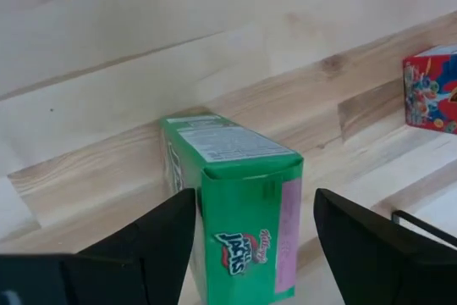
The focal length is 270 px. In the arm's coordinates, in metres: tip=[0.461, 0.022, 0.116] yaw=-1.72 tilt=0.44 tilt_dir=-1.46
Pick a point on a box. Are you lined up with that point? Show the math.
Box: at (452, 72)
Where the gripper would land: (257, 201)
Gap right in the image ≈ 0.221 m
Gap up in the image ≈ 0.056 m
Image right, in the arm's axes = (cos(yaw), sin(yaw)) = (cos(-1.72), sin(-1.72)) = (-0.149, -0.989)
Image up, in the arm's axes = (-sin(yaw), cos(yaw)) = (0.989, -0.149)
Move = gap right · image right + gap up · image up = 0.221 · (-0.149, -0.989) + 0.056 · (0.989, -0.149) = (0.022, -0.227) m
New position = tip + move = (0.461, 0.022) + (0.022, -0.227) = (0.483, -0.205) m
Length of the move = √(0.022² + (-0.227)²) = 0.228 m
Lined up (within 0.02 m)? 0.228 ≥ 0.02, so no
